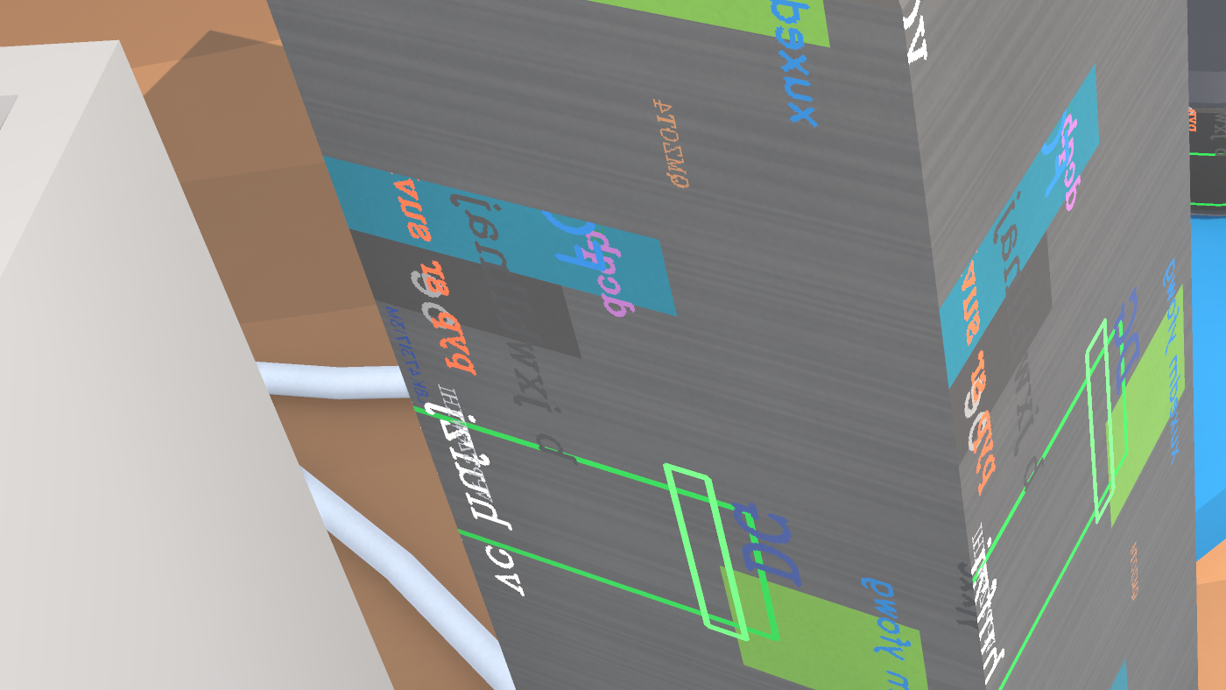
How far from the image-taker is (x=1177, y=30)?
26.3 centimetres

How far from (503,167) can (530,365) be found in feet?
0.105

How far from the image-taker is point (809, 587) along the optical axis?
26.5cm

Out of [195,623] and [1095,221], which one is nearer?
[1095,221]

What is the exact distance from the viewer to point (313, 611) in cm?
31.3

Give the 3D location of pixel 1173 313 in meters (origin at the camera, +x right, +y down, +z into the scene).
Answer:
(0.072, -0.004, 0.291)

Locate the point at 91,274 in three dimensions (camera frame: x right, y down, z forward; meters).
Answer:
(-0.058, -0.008, 0.252)

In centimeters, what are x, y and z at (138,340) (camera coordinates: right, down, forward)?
(-5.5, -0.1, 26.3)

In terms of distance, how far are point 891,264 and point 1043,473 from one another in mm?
53

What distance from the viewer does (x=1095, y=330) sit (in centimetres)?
26.4

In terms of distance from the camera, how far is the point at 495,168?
0.240 m

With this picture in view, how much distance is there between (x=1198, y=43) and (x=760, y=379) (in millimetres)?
203

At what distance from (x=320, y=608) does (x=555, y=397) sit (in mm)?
68

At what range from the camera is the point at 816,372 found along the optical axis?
0.774 ft

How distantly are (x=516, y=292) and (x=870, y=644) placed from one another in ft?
0.197

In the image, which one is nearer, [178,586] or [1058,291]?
[1058,291]

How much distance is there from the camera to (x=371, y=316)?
1.562 feet

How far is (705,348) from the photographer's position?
0.797 feet

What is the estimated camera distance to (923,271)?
0.710ft

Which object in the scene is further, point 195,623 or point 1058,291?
point 195,623

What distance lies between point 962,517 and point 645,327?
0.131 feet
